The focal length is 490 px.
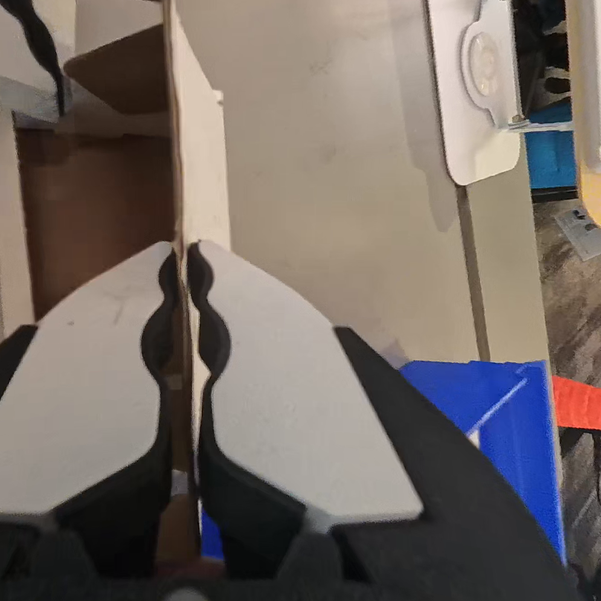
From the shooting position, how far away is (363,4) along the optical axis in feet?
1.35

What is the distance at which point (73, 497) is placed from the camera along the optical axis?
0.197 ft

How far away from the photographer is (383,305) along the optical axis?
1.479 feet

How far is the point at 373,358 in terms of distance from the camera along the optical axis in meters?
0.09

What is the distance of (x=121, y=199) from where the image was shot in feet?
0.83

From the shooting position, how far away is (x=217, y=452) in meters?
0.07

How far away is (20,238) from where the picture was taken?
0.21 m

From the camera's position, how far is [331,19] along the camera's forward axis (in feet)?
1.26
